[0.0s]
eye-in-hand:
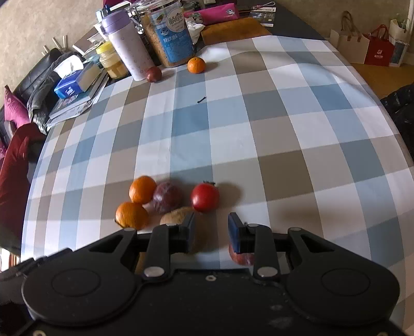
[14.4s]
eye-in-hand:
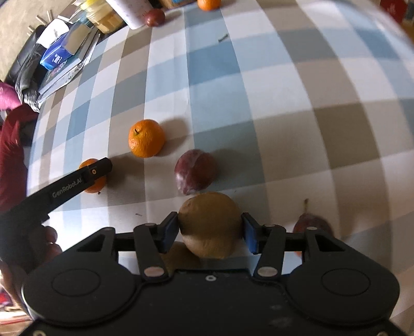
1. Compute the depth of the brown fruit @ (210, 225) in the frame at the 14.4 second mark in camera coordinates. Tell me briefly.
Roughly 12.0 centimetres.
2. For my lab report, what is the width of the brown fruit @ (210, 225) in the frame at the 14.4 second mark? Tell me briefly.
I'd estimate 4.2 centimetres.
